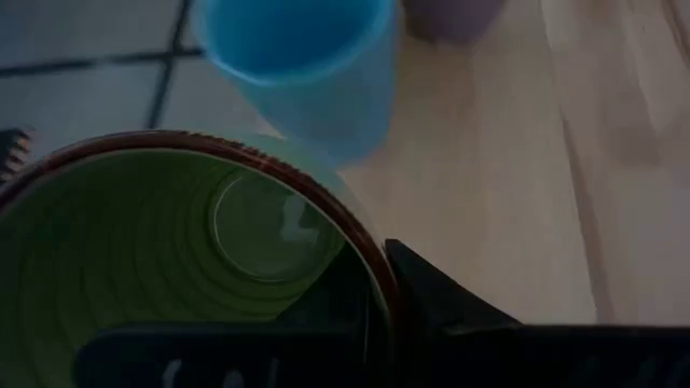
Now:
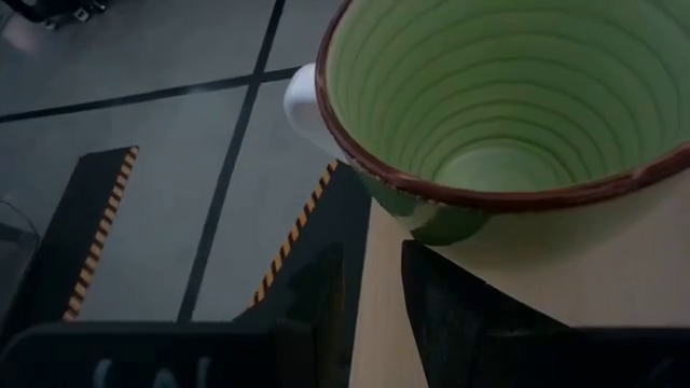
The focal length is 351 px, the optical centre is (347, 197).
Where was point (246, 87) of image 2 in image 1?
[164, 62]
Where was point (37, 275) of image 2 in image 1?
out of view
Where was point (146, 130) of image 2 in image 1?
[45, 106]
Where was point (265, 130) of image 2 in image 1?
[187, 110]
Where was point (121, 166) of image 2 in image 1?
[16, 147]
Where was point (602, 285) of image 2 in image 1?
hidden
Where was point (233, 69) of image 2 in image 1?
[148, 41]
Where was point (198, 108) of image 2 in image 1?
[109, 83]
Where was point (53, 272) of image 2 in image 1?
out of view
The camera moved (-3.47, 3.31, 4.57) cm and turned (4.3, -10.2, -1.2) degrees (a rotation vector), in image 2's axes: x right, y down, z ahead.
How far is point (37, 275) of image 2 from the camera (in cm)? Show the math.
Match in image 1: out of view, so can't triangulate
Estimated depth ~ 180.0 cm
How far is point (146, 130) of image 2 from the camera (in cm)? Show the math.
Match in image 1: (45, 106)
Lens distortion: small
Without the rotation = (45, 106) rotated by (-4.3, 10.2, 1.2) degrees = (145, 138)
Shift in y = 138 - 130 = 8 px, too small to triangulate
Estimated depth ~ 199.4 cm
